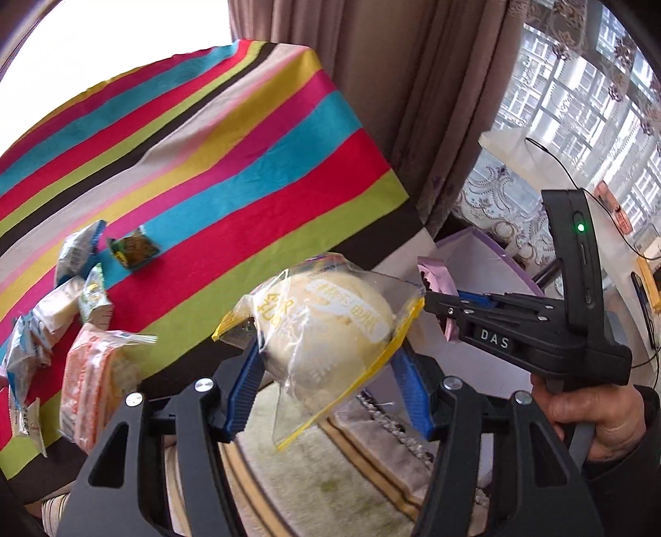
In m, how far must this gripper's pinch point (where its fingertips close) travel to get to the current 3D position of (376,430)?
0.09

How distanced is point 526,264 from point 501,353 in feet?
3.81

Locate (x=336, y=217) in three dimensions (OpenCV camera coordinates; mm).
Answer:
(8, -63, 289)

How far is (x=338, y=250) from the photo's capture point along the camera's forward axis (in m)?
0.26

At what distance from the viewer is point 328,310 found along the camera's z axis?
0.10m

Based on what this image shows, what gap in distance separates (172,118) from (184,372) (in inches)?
16.77

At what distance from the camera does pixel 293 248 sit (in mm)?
255

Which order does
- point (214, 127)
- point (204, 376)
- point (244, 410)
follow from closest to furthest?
1. point (244, 410)
2. point (204, 376)
3. point (214, 127)

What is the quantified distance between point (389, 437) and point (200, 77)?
0.64 metres

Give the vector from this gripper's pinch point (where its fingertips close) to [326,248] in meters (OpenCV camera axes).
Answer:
(-0.003, -0.058, 0.130)

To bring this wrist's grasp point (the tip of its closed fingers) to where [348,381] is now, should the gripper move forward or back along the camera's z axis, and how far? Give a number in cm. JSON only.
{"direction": "back", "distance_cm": 3.7}

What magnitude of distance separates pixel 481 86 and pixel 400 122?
1.157ft

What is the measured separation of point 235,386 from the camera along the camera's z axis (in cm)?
7.8

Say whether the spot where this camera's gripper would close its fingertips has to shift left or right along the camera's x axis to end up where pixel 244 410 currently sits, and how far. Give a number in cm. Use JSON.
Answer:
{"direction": "left", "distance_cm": 3.0}

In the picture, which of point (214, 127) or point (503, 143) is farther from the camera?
point (503, 143)

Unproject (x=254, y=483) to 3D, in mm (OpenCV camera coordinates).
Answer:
(-43, 122, 104)

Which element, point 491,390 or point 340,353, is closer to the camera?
point 340,353

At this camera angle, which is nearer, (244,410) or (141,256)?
(244,410)

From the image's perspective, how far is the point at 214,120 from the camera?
301mm

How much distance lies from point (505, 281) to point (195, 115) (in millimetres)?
593

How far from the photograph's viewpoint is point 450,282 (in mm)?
211

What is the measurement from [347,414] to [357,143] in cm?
30.0

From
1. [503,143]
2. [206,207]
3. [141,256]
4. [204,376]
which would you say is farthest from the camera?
[503,143]

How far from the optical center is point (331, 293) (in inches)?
4.25

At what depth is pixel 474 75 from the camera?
0.44 metres

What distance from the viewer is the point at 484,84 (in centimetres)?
45.2

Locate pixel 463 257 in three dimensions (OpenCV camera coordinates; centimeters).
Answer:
(23.7, -2.6, 40.6)
